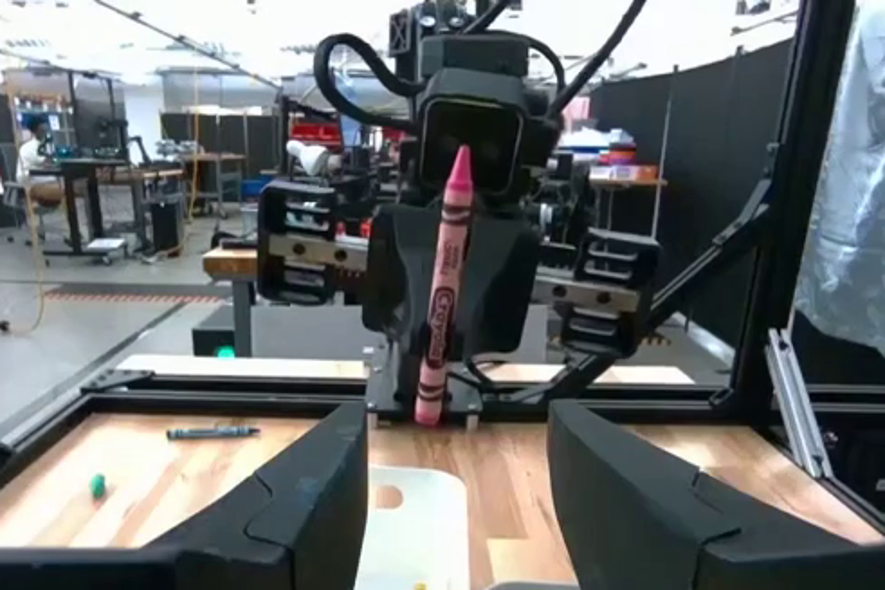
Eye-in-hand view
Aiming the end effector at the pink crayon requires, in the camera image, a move up.
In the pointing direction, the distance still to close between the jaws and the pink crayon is 0.09m.
